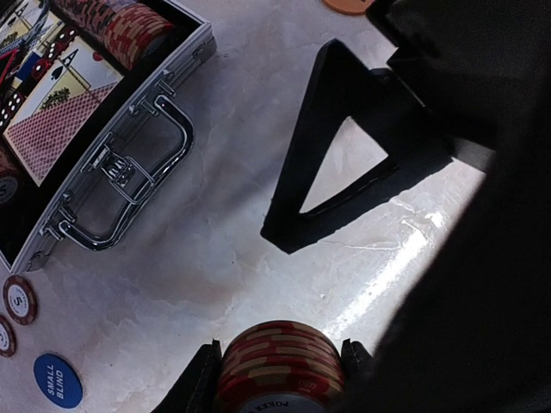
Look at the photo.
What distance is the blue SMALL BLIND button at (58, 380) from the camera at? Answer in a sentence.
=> Along the camera's viewing axis, the blue SMALL BLIND button at (58, 380) is 6.5 in out.
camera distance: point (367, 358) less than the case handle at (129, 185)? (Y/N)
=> Y.
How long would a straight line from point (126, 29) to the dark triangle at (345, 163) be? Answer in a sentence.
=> The actual distance between point (126, 29) and the dark triangle at (345, 163) is close to 6.3 in.
